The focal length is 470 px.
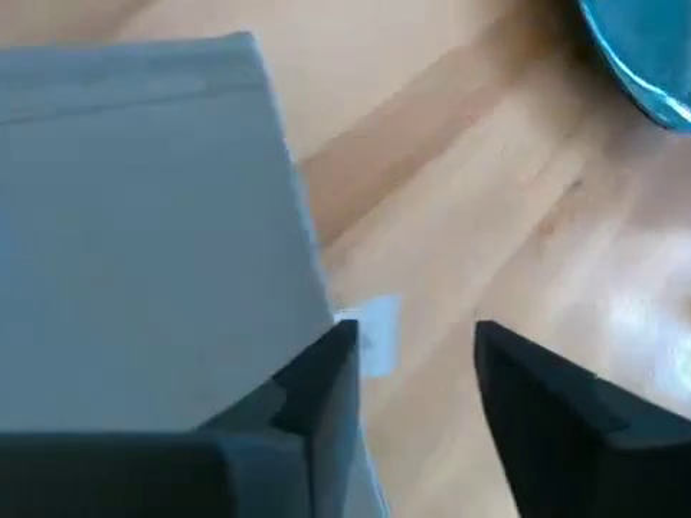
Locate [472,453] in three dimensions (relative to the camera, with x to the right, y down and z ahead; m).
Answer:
(0.053, 0.081, 0.189)

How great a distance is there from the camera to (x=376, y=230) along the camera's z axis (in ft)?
0.56

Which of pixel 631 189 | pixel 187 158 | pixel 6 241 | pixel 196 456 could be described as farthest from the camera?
pixel 631 189

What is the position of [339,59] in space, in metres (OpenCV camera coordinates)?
(-0.002, -0.070, 0.165)

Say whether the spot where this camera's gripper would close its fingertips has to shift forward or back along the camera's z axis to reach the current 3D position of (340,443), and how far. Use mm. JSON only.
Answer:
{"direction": "back", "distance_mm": 29}

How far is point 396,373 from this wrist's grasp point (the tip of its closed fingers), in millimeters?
67

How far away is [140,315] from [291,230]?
0.05 m

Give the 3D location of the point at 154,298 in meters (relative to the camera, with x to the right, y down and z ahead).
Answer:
(-0.052, 0.011, 0.131)

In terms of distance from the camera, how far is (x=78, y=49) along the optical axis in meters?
0.13

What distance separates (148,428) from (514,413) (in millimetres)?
96

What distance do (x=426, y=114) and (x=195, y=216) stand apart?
101 mm

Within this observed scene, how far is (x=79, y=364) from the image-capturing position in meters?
0.12

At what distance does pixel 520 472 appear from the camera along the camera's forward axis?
0.08m

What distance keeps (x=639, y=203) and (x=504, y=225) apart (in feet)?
0.41

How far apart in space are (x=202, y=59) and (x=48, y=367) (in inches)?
3.66

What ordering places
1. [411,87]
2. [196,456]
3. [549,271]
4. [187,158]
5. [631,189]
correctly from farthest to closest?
[631,189], [549,271], [411,87], [187,158], [196,456]

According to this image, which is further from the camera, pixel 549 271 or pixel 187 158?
pixel 549 271

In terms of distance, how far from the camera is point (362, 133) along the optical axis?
6.66 inches

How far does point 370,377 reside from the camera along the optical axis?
0.17m

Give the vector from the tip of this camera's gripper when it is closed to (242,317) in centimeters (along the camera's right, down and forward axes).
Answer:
(-5.0, -0.3, 3.5)

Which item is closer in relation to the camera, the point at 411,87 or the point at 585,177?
the point at 411,87

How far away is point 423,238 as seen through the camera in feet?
0.59

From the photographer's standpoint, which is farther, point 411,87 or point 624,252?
point 624,252

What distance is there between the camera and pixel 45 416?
117 mm

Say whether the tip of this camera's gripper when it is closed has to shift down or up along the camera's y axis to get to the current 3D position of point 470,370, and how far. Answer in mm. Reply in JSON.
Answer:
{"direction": "down", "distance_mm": 26}

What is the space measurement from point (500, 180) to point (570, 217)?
0.06 meters

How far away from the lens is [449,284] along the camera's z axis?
0.615ft
